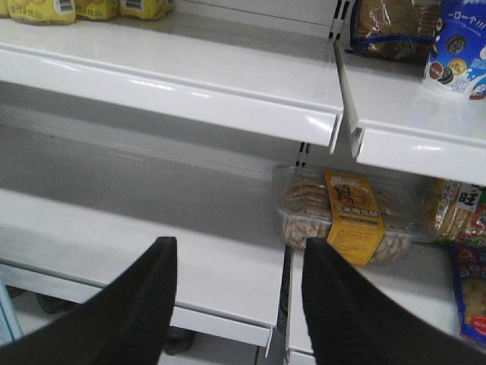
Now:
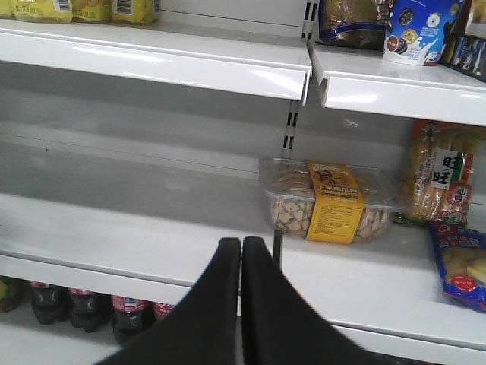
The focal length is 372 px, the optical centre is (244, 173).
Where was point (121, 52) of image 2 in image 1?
[128, 80]
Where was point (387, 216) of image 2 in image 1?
[407, 243]
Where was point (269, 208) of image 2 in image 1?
[281, 224]
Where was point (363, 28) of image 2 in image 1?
[401, 40]
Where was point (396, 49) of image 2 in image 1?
[439, 78]
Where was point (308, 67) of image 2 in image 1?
[340, 108]
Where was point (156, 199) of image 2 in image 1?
[164, 202]
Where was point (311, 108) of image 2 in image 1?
hidden
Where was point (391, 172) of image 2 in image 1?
[413, 184]
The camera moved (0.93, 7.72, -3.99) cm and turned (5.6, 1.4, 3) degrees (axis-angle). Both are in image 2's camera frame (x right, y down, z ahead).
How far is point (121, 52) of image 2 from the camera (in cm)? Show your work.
Same point in image 1: (128, 80)
Lens distortion: small
Without the rotation = (128, 80) rotated by (-5.6, -1.4, -3) degrees = (116, 124)
Disparity in y = 124 − 52 = 72 px
Pixels from centre = 124 − 173 = -49 px
Depth = (focal length × move down − pixels from centre × move ahead) / disparity = (372 × 7.72 − (-49) × (-3.99)) / 72 = (2871.84 − 195.51) / 72 = 2676.33 / 72 = 37.2 cm
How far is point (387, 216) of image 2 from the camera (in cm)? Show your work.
Same point in image 1: (407, 243)
Lens distortion: small
Without the rotation = (407, 243) rotated by (-5.6, -1.4, -3) degrees = (404, 272)
Disparity in y = 272 − 216 = 56 px
Pixels from centre = 272 − 173 = 99 px
Depth = (focal length × move down − pixels from centre × move ahead) / disparity = (372 × 7.72 − 99 × (-3.99)) / 56 = (2871.84 − (-395.01)) / 56 = 3266.85 / 56 = 58.3 cm
